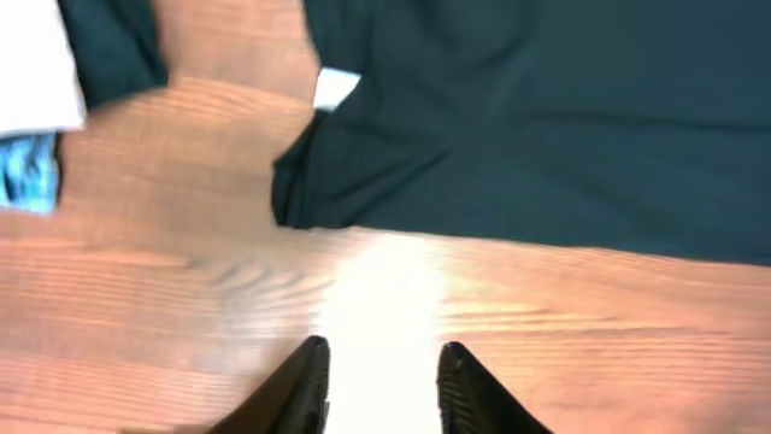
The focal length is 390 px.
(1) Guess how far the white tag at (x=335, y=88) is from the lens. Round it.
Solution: 34 cm
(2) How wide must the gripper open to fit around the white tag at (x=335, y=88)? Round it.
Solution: 3 cm
